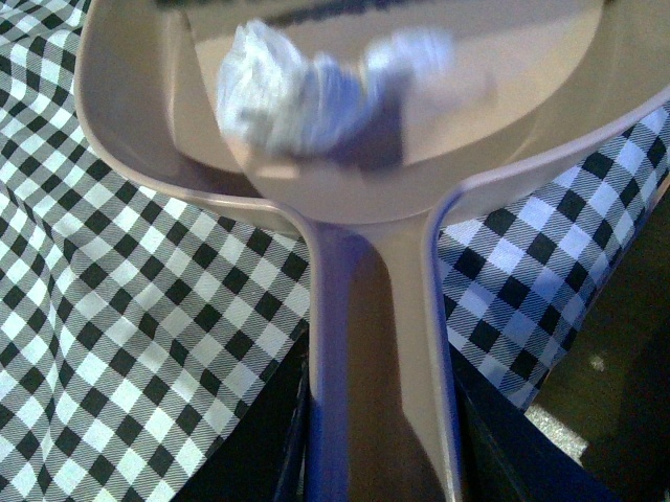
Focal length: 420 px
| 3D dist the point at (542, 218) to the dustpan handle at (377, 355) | 10 cm |
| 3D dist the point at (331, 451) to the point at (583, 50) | 17 cm |
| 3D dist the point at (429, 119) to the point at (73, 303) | 18 cm |
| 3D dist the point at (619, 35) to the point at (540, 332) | 11 cm |
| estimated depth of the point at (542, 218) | 16 cm |
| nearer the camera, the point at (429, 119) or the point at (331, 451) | The point at (331, 451) |
